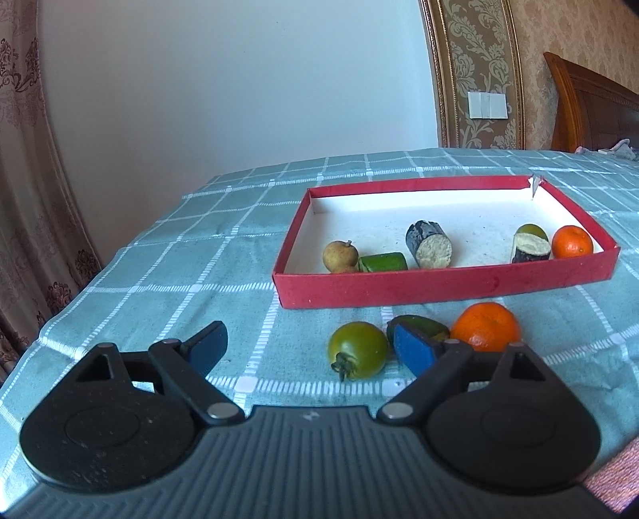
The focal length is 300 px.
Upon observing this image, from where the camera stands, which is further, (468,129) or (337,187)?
(468,129)

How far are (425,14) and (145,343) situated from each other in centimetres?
99.6

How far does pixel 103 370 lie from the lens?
7.6 cm

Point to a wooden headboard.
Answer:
[591,108]

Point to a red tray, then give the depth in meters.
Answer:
(439, 286), 0.196 meters

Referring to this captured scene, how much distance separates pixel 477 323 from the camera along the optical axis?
0.466 ft

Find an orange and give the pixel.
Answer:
[572, 242]

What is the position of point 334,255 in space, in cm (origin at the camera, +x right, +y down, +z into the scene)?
(2.0, 0.2, 24.7)

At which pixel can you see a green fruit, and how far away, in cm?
(531,230), 21.1 cm

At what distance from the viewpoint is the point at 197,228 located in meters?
0.418

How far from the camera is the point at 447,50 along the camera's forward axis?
67.4cm

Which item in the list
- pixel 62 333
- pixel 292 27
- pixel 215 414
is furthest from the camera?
pixel 292 27

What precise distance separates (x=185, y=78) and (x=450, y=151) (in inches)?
29.66

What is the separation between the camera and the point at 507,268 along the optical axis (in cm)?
17.8

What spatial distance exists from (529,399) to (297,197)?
0.437 meters

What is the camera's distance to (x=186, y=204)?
55.8 cm

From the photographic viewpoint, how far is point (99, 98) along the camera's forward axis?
0.676 m

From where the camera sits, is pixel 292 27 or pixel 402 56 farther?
pixel 402 56

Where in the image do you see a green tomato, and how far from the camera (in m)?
(358, 349), 0.154 m

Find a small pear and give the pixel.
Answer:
(340,256)

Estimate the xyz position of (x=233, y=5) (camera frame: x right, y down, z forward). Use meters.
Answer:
(-0.226, -0.729, 0.628)

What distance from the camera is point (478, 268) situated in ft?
0.598

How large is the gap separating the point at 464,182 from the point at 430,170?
16.4cm
